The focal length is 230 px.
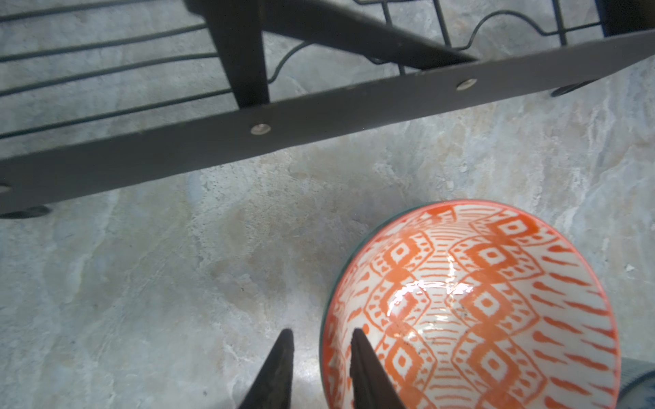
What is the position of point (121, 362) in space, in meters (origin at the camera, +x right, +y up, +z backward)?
(-0.116, -0.084, -0.132)

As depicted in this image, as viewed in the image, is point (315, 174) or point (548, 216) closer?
point (315, 174)

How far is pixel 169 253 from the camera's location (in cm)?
13.8

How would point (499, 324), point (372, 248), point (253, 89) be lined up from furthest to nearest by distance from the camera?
point (499, 324), point (372, 248), point (253, 89)

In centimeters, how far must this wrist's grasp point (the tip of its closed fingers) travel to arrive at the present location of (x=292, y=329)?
6.0

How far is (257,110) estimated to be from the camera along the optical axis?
3.09 inches

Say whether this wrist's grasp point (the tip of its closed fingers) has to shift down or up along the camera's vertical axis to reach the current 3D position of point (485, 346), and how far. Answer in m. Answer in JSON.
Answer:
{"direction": "down", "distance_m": 0.020}

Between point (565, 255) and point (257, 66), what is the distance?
0.133 metres

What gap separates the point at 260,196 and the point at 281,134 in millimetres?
54

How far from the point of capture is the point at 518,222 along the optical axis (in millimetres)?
96

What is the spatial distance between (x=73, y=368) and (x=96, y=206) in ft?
0.283

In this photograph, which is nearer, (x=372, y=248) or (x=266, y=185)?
(x=372, y=248)

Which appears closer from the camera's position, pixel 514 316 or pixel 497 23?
pixel 514 316

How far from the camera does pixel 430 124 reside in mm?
166

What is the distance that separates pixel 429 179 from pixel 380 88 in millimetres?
98

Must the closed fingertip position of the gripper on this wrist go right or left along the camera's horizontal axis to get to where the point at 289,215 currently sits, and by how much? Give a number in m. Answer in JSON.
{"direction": "left", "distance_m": 0.022}

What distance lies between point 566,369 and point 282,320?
5.52 inches

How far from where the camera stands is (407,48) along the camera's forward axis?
7.6cm

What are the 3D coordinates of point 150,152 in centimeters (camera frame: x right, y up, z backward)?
(-6.6, 2.0, -8.7)

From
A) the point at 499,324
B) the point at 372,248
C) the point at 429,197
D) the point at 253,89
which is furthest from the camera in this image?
the point at 429,197

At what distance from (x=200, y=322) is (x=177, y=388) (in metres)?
0.038

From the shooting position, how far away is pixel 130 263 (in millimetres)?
135

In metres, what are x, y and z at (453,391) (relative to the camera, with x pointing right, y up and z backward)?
(0.070, -0.092, -0.123)

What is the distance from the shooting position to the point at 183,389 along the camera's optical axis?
13.6 cm

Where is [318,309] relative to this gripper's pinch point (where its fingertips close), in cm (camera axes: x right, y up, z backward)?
(-0.3, -1.1, -5.4)

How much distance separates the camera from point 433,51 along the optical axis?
3.17 inches

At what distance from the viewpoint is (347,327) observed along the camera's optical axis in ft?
0.387
